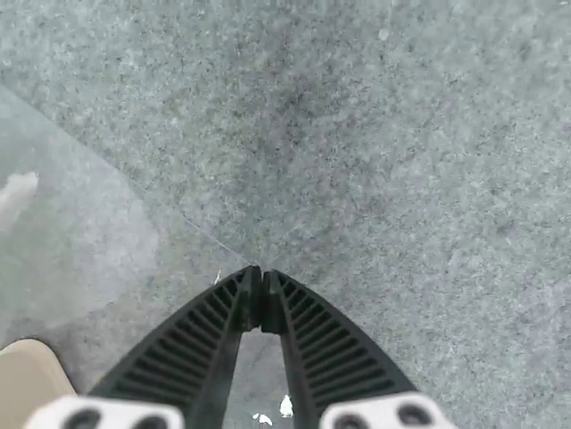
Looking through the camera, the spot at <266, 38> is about 21.3 cm away.
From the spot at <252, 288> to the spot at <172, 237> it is 10.6 cm.
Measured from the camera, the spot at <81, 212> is 22.0 cm away.
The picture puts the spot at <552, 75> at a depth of 20.5 cm.
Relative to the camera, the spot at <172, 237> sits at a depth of 21.7 cm.
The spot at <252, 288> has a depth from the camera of 12.5 cm.
